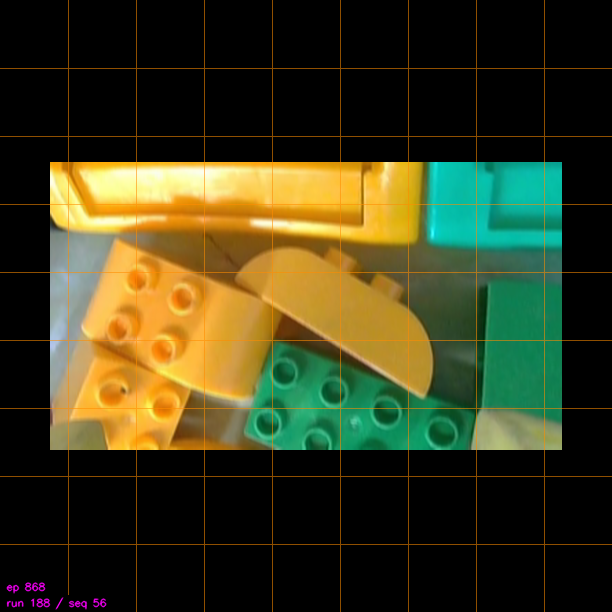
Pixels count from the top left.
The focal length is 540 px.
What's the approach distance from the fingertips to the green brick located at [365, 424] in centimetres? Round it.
About 5 centimeters.
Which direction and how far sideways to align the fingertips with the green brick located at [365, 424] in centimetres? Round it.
Right by 2 centimeters.
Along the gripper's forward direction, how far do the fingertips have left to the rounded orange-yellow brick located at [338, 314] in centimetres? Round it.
About 6 centimeters.
